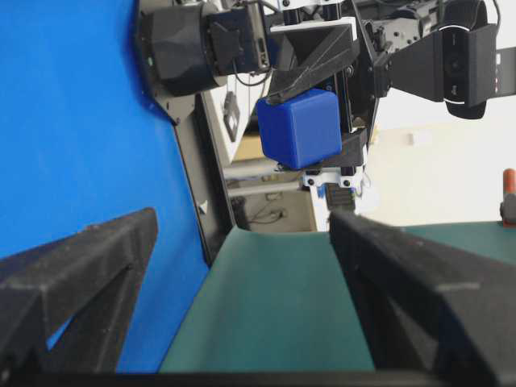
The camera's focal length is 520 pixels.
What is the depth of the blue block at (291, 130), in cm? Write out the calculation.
Actual size ~ 5.1 cm
Endpoints: (260, 135), (339, 124)
Size in the image = sqrt((339 - 260)**2 + (135 - 124)**2) = 80 px
Depth = focal length * actual size / size in the image = 520 * 5.1 / 80 = 33.1 cm
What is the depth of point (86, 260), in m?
0.105
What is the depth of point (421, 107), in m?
3.254
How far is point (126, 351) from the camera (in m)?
0.622
